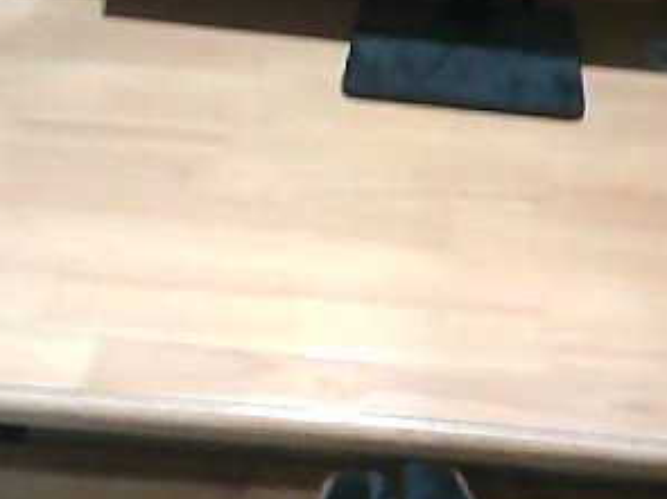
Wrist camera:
<question>Depth to the spot at pixel 78,305, please. No need to be exact.</question>
<answer>23 inches</answer>
<question>how far away is the spot at pixel 50,382 from the camera in this shot
No need to be exact.</question>
<answer>21 inches</answer>
<question>camera to the spot at pixel 283,1 distance pls
No need to be exact.</question>
<answer>35 inches</answer>
<question>Of the spot at pixel 71,123 and the spot at pixel 557,283, which is a longer way from the camera?</question>
<answer>the spot at pixel 71,123</answer>
<question>Give the depth of the spot at pixel 23,143 relative to the camera. No need to be exact.</question>
<answer>28 inches</answer>
<question>From the camera, how far is the spot at pixel 611,57? No need to be exact.</question>
<answer>33 inches</answer>
